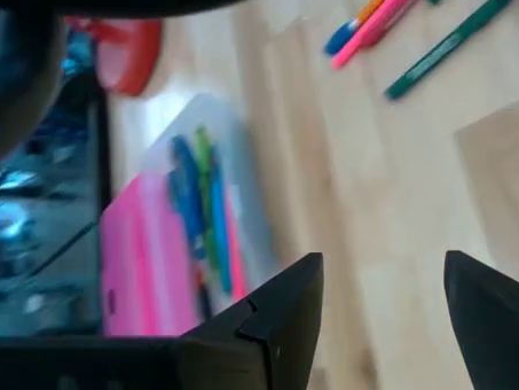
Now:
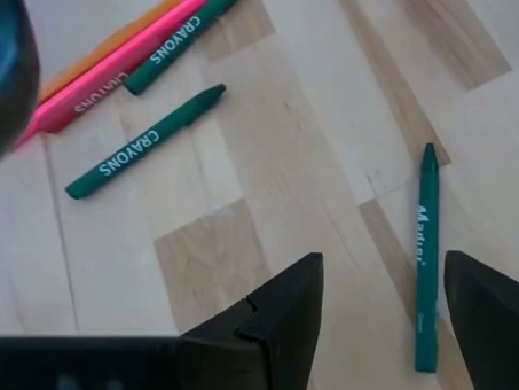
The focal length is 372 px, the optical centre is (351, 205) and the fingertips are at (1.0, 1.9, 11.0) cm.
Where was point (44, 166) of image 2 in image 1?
[365, 76]
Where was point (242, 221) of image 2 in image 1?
out of view
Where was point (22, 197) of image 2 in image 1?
[352, 102]
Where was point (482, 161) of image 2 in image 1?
out of view
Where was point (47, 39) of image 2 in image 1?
out of view
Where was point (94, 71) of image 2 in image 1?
out of view
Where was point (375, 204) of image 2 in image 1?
out of view
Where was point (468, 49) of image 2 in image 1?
out of view
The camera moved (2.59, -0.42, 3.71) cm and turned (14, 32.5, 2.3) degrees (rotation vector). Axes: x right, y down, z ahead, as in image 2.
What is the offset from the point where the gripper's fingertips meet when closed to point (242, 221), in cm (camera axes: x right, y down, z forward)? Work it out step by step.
Match in image 1: out of view, so can't triangulate
Estimated depth ≈ 16.2 cm
Right of the camera = (x - centre x) · depth / focal length = (242 - 351) · 16.2 / 372 = -4.7 cm
Down from the camera = (y - centre y) · depth / focal length = (221 - 205) · 16.2 / 372 = 0.7 cm
Offset = (right, down, depth) - fingertips = (-4.7, 0.7, 16.2) - (1.0, 1.9, 11.0) = (-5.7, -1.2, 5.2) cm
Between the fingers? no
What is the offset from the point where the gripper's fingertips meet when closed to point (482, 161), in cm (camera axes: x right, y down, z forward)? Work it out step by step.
Match in image 1: out of view, so can't triangulate
Estimated depth ≈ 15.4 cm
Right of the camera = (x - centre x) · depth / focal length = (482 - 351) · 15.4 / 372 = 5.4 cm
Down from the camera = (y - centre y) · depth / focal length = (161 - 205) · 15.4 / 372 = -1.8 cm
Offset = (right, down, depth) - fingertips = (5.4, -1.8, 15.4) - (1.0, 1.9, 11.0) = (4.4, -3.7, 4.4) cm
Between the fingers? no
